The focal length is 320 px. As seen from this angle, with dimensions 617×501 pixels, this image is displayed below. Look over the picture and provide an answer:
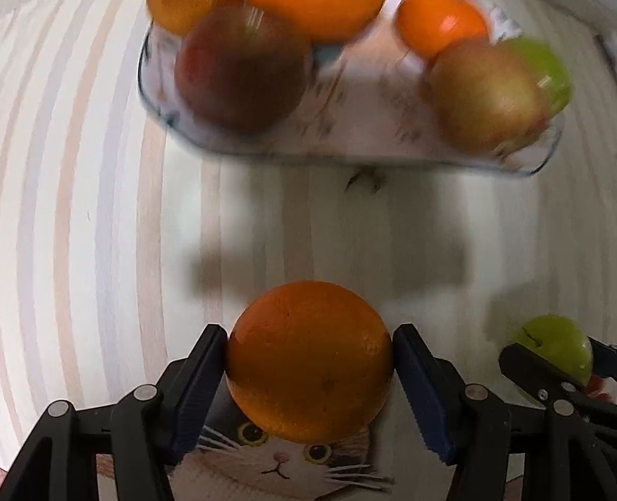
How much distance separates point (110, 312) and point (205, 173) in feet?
0.314

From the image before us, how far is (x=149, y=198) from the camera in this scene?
0.159m

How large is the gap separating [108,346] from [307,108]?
0.175 metres

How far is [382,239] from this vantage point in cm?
16.8

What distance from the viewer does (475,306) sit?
170 millimetres

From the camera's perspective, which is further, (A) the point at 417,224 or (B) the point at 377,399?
(A) the point at 417,224

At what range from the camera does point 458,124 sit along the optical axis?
0.416 ft

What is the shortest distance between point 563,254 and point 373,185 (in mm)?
156

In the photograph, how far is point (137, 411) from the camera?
0.061 metres

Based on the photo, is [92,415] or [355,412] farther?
[355,412]

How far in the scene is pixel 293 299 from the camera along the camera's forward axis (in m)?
0.101

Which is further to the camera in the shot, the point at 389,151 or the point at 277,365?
the point at 389,151

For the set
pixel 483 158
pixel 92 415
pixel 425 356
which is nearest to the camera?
pixel 92 415

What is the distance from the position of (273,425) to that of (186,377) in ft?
0.123

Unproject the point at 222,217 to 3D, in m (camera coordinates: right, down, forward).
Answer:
(-0.045, -0.017, 0.162)

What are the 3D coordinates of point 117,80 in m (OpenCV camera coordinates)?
(-0.126, -0.112, 0.162)

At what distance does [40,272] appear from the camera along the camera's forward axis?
5.86 inches

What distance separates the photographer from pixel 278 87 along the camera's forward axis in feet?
0.382

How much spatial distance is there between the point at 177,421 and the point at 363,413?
0.198ft

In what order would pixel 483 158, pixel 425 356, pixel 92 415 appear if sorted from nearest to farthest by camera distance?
pixel 92 415 → pixel 425 356 → pixel 483 158

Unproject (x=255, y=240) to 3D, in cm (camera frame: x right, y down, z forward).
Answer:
(-2.7, -0.5, 16.2)

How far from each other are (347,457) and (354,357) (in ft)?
0.353

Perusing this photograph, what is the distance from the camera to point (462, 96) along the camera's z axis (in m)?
0.118
